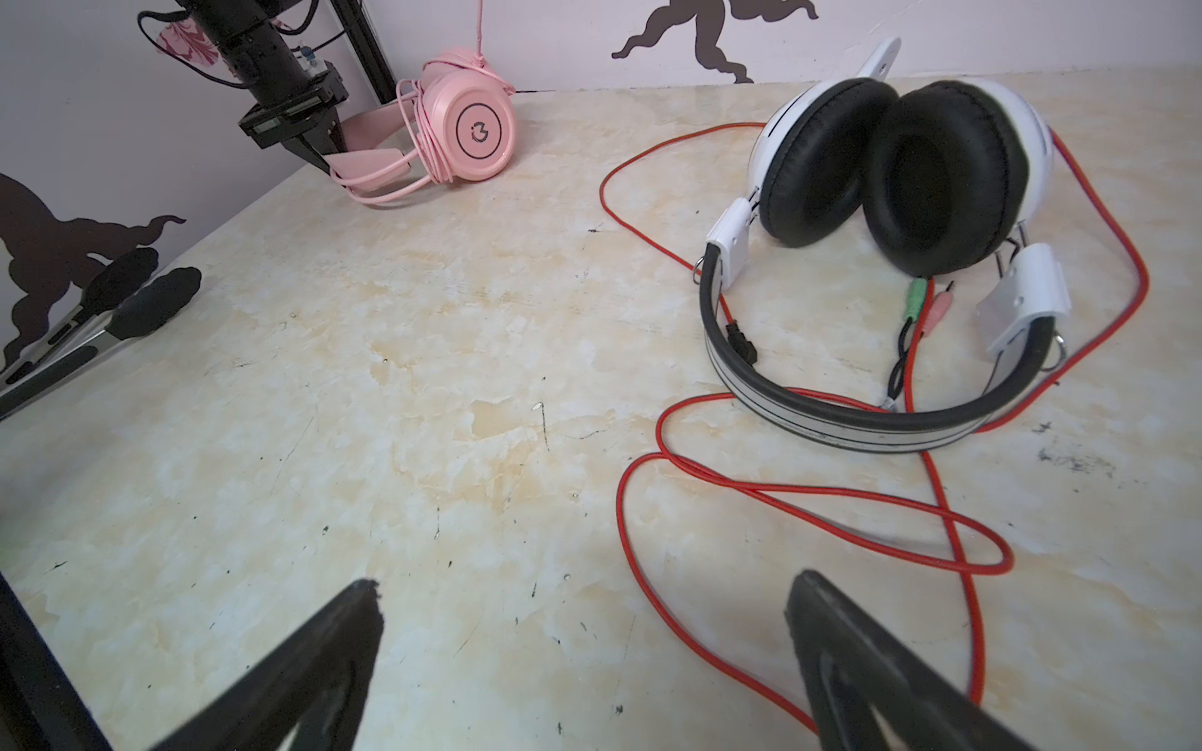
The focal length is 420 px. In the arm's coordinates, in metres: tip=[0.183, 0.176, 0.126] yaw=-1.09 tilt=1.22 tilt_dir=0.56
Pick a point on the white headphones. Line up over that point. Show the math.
White headphones: pixel (897, 176)
Where the gripper would land: (641, 677)
Error right in the image ~ 0.196 m
Error up in the image ~ 0.234 m
Image right, in the arm's axes = (cos(yaw), sin(yaw)) = (cos(-1.09), sin(-1.09)) = (0.462, -0.887)
Image up, in the arm's axes = (-sin(yaw), cos(yaw)) = (0.887, 0.462)
Move = error right * image right + error up * image up = 0.196 * (0.462, -0.887) + 0.234 * (0.887, 0.462) = (0.298, -0.066) m
New position = tip + move = (0.183, 0.176) + (0.298, -0.066) = (0.481, 0.110) m
Length of the move = sqrt(0.298**2 + (-0.066)**2) = 0.305 m
Lined up to begin with (within 0.02 m)? 0.305 >= 0.02, so no
